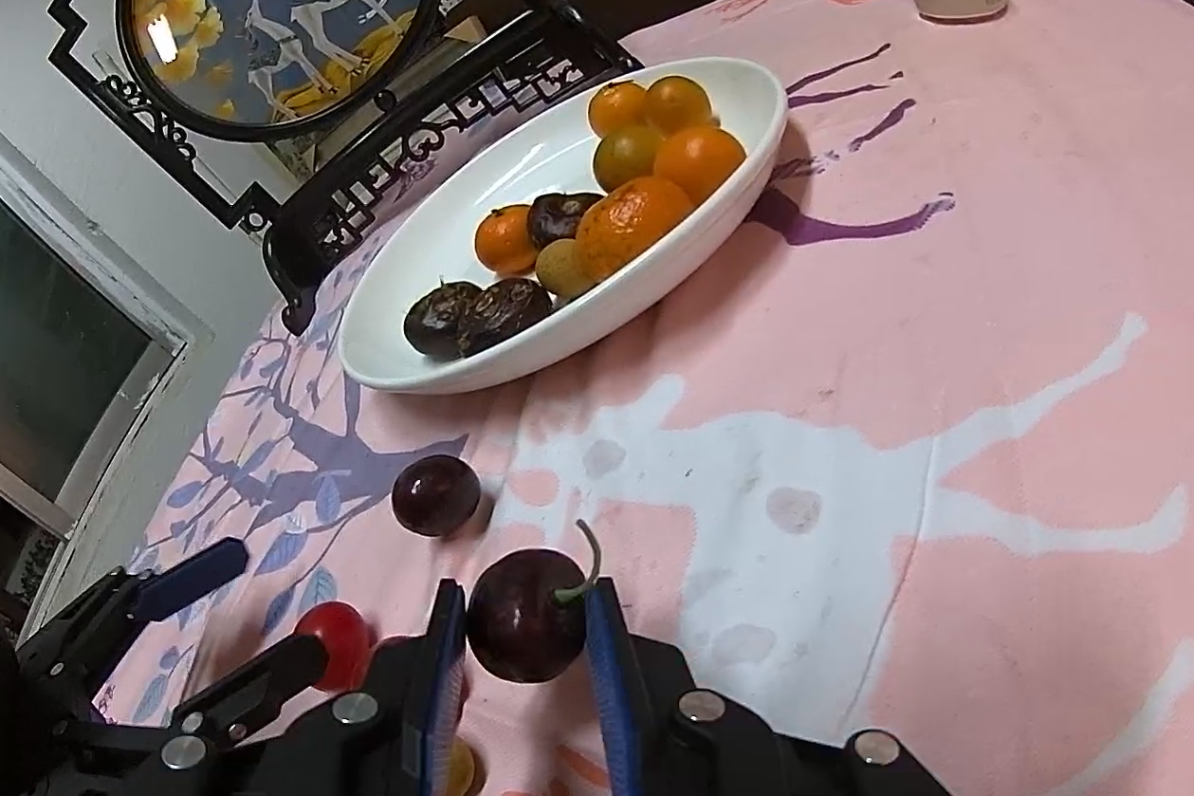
Question: Would you mind estimating how wide the large dark fruit located at (x=435, y=495) is? Give it in inches. Digits only.
Answer: 1.1

Question: Find which of the dark plum located at (x=525, y=620) and the red tomato located at (x=336, y=624) lies farther from the camera.
Answer: red tomato

